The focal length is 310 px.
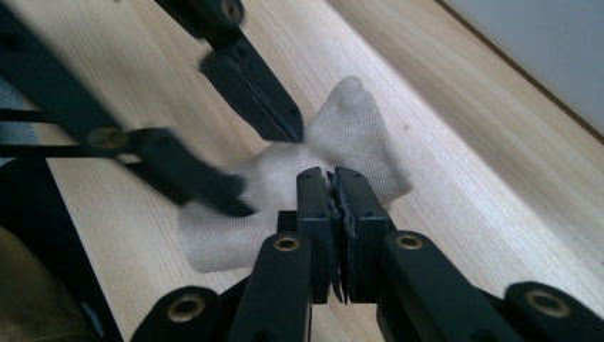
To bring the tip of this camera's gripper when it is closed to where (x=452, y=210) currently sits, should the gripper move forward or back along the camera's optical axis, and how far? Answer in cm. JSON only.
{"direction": "forward", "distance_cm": 2.3}

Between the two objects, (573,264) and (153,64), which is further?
(153,64)

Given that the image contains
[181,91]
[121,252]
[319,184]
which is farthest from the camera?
[181,91]

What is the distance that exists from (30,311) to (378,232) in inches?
8.80

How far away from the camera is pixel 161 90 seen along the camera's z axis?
0.169 metres

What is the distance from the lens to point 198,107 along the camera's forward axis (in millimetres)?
164

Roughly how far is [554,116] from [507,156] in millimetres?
30

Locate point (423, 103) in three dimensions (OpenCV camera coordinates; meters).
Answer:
(0.060, -0.033, 0.151)

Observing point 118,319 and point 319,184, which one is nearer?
point 319,184

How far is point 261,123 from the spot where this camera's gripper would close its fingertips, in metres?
0.037

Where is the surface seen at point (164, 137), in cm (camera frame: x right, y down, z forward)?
(-3.6, -0.9, 8.2)

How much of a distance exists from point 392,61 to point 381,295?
12.8cm

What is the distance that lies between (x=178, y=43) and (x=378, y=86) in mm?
116

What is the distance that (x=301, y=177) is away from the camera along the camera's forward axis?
85 millimetres

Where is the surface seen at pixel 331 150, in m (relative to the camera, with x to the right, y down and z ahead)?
(0.009, -0.006, 0.095)

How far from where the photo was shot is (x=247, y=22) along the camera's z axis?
0.580 ft

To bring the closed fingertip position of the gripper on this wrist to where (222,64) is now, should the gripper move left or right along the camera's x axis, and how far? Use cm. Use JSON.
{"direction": "left", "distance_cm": 3.6}

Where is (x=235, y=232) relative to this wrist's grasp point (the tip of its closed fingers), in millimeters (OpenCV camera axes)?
(-31, 14, -9)

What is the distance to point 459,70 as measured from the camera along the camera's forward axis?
154mm

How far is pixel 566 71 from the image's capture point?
0.420 feet

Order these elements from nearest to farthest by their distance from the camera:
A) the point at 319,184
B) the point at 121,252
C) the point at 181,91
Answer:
the point at 319,184 < the point at 121,252 < the point at 181,91

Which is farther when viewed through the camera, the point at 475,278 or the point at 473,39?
the point at 473,39

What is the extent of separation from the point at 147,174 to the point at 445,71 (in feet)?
0.468

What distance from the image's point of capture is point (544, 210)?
13.1 cm

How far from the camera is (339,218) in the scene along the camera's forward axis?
7.2cm

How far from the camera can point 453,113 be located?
148mm

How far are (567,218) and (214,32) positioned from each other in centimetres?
15.8
